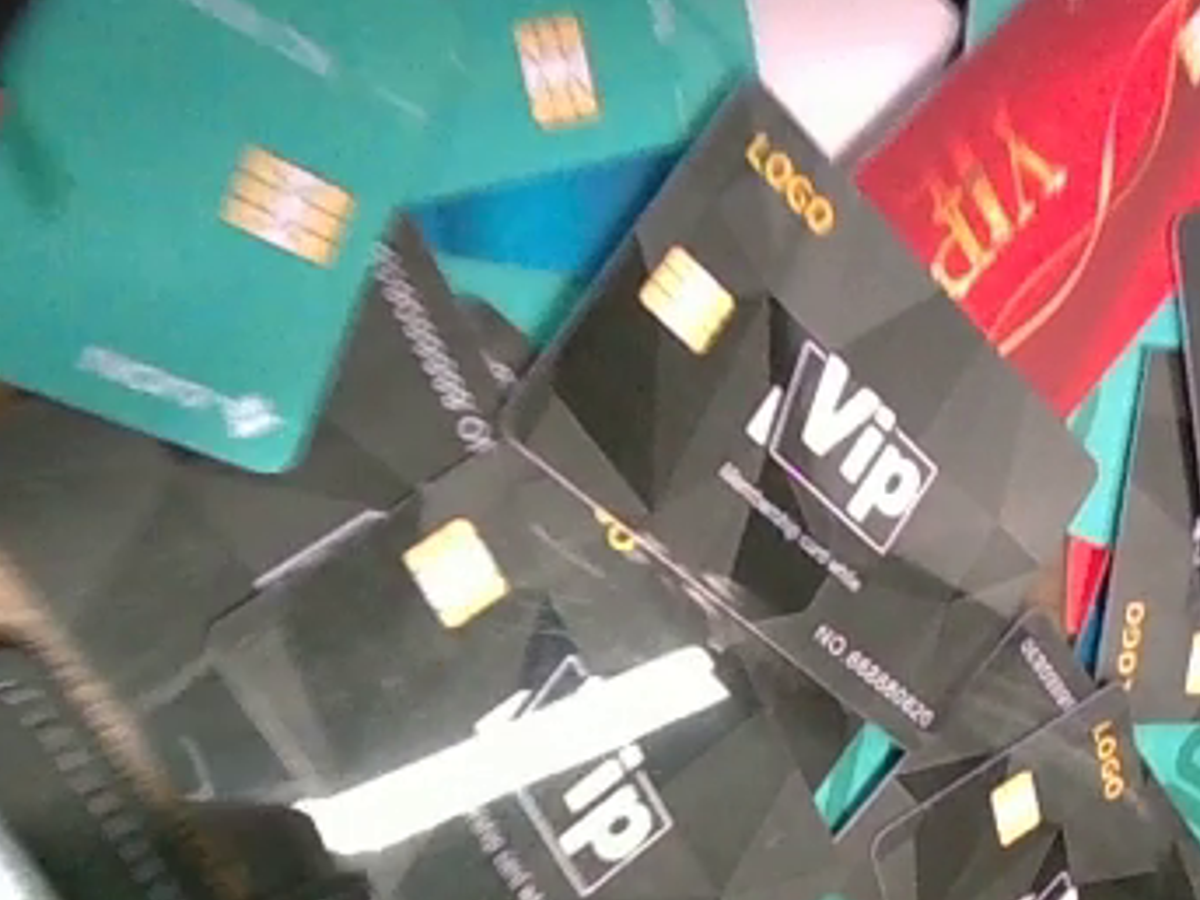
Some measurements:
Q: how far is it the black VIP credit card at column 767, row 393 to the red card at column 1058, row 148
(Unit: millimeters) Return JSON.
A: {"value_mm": 61}
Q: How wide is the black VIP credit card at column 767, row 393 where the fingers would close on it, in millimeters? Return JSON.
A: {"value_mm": 53}
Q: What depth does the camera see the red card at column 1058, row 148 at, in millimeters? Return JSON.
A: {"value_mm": 201}
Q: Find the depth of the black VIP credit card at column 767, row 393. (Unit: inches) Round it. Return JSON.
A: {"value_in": 7}
